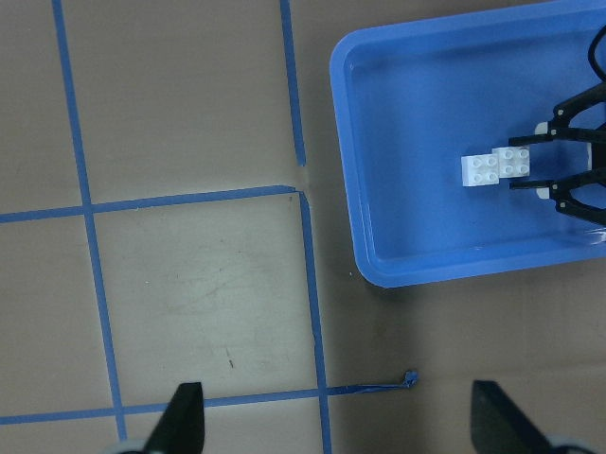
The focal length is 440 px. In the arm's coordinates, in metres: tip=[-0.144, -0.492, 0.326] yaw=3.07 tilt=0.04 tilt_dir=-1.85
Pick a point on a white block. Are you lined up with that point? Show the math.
White block: at (480, 167)
Spot straight below the gripper: (316, 257)
Gap right in the picture ≈ 0.174 m
Gap up in the picture ≈ 0.096 m
Picture right, in the arm's axes = (cos(yaw), sin(yaw)) = (cos(3.07), sin(3.07)) = (-0.997, 0.072)
Picture up, in the arm's axes = (-sin(yaw), cos(yaw)) = (-0.072, -0.997)
Move = gap right × picture right + gap up × picture up = 0.174 × (-0.997, 0.072) + 0.096 × (-0.072, -0.997) = (-0.180, -0.083) m
Target = tip + move = (-0.144, -0.492) + (-0.180, -0.083) = (-0.324, -0.575) m
Length of the move = √((-0.180)² + (-0.083)²) = 0.198 m
Lined up (within 0.02 m)? 0.198 ≥ 0.02, so no
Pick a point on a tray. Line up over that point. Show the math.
Tray: at (434, 92)
Spot straight below the gripper: (316, 257)
Gap right in the picture ≈ 0.130 m
Gap up in the picture ≈ 0.179 m
Picture right, in the arm's axes = (cos(yaw), sin(yaw)) = (cos(3.07), sin(3.07)) = (-0.997, 0.072)
Picture up, in the arm's axes = (-sin(yaw), cos(yaw)) = (-0.072, -0.997)
Move = gap right × picture right + gap up × picture up = 0.130 × (-0.997, 0.072) + 0.179 × (-0.072, -0.997) = (-0.142, -0.169) m
Target = tip + move = (-0.144, -0.492) + (-0.142, -0.169) = (-0.286, -0.661) m
Length of the move = √((-0.142)² + (-0.169)²) = 0.221 m
Already lined up (within 0.02 m)? 0.221 ≥ 0.02, so no
